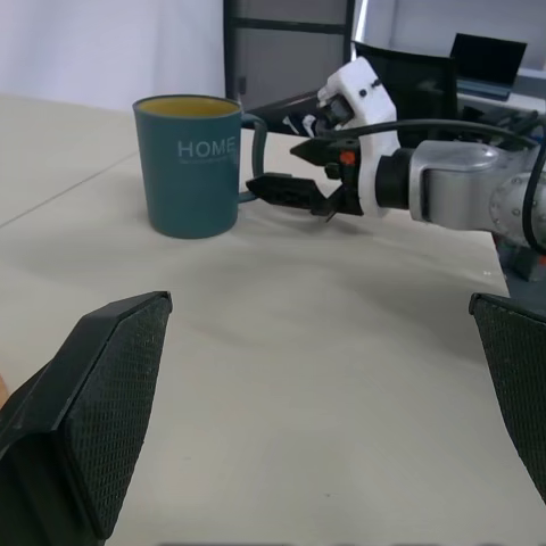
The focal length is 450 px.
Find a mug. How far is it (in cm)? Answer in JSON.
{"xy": [188, 164], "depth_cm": 32.0}
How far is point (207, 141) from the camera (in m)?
0.32
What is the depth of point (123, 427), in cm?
7.5
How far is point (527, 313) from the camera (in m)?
0.08
